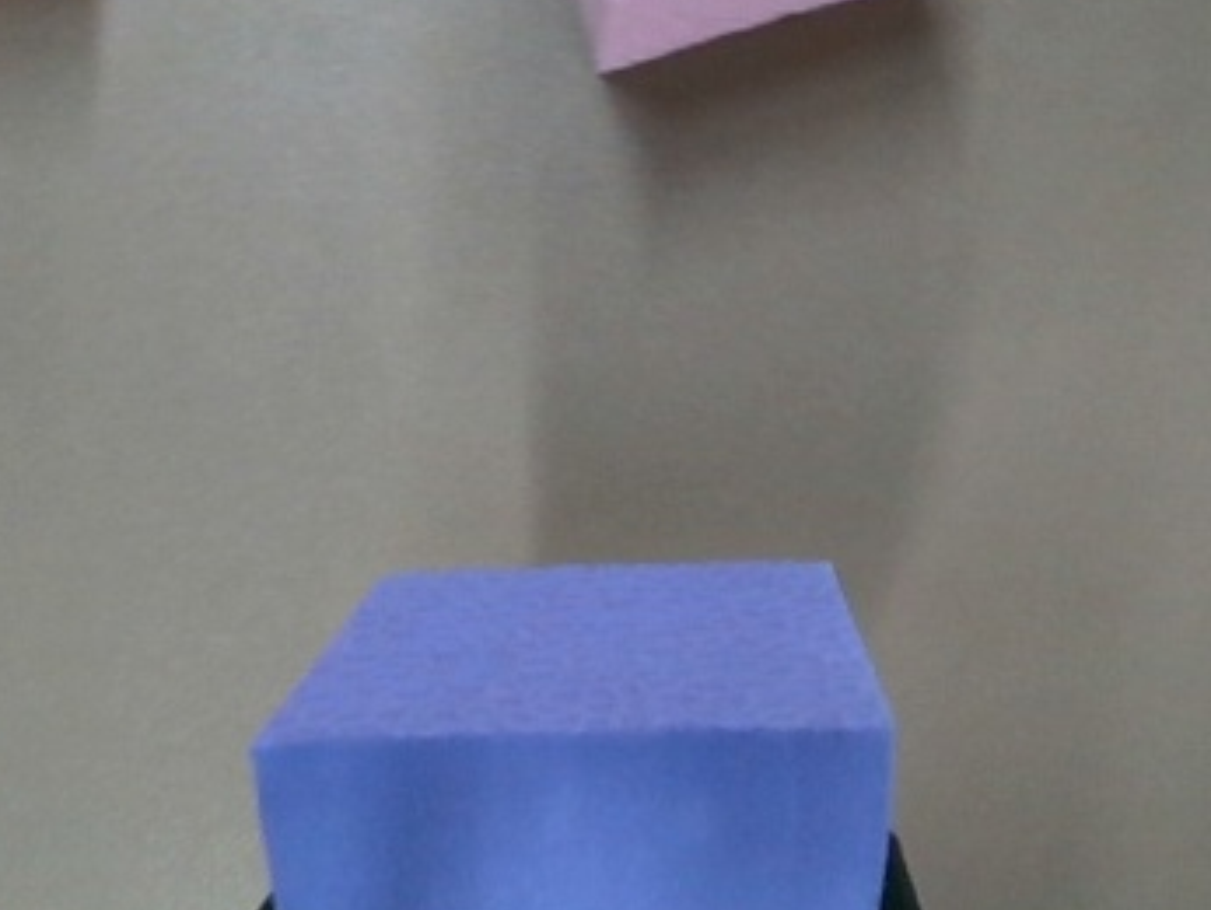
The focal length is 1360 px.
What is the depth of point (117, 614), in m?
0.237
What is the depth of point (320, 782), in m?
0.126
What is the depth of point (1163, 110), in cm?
24.2
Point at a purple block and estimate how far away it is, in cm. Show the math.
Location: (575, 806)
Edge pixels: (278, 899), (876, 899)
Span in the image = 876 − 278 = 598 px
Real span ≈ 5.6 cm
Distance = focal length × real span ÷ span in the image = 1360 × 5.6 ÷ 598 = 12.7 cm
